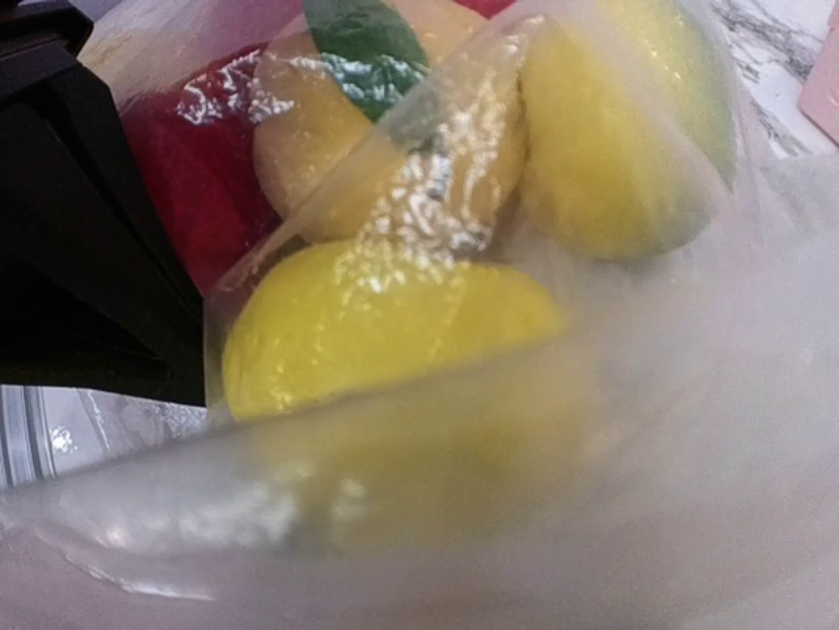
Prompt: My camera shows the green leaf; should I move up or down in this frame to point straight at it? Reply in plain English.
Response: Shift up, then it points at the green leaf.

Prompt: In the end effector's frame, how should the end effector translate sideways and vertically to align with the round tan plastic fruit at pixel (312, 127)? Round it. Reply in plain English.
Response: To center the round tan plastic fruit at pixel (312, 127) on the tool axis, the gripper moves 2 cm to the left and 8 cm up.

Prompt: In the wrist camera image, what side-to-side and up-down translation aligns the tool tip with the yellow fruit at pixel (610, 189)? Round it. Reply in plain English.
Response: Shift 4 cm to the right and 7 cm up.

